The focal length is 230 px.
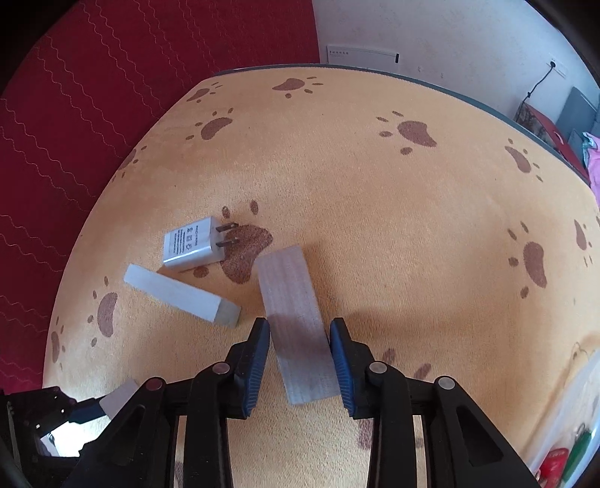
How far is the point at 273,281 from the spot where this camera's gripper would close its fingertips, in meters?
0.032

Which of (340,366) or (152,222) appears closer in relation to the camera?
(340,366)

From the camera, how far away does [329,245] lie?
0.498 ft

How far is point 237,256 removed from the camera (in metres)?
0.159

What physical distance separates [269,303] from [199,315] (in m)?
0.040

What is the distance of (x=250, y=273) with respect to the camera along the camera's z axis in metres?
0.153

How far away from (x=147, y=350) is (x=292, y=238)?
145 mm

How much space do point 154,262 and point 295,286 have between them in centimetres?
13.0

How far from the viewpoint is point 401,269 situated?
139 mm

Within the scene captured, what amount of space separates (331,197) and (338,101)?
14.1cm

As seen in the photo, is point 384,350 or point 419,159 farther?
point 419,159

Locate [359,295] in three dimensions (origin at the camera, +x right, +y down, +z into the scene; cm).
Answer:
(3.5, 1.9, 13.8)

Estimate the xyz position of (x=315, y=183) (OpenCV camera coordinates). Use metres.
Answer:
(0.011, -0.063, 0.171)

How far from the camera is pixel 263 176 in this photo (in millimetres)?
180

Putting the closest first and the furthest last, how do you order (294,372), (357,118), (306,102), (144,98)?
(294,372), (357,118), (306,102), (144,98)

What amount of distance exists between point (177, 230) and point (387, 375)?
15.9cm

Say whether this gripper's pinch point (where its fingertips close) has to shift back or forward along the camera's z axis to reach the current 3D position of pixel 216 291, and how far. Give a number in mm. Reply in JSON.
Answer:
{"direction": "forward", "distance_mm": 23}

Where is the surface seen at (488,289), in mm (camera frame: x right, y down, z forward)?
(133, 18, 124)

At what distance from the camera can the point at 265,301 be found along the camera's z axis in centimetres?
12.8

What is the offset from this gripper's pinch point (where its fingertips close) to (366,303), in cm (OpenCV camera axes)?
(3.8, -1.3, 0.6)

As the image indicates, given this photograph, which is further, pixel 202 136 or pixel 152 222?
pixel 202 136

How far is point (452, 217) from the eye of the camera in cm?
14.6

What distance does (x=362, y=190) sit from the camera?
163 millimetres

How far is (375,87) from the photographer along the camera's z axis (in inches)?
8.47

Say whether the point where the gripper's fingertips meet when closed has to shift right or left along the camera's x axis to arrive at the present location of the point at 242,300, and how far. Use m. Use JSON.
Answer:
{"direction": "left", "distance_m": 0.040}

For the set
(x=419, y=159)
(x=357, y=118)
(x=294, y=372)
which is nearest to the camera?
(x=294, y=372)

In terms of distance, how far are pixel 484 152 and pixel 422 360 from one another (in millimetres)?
216
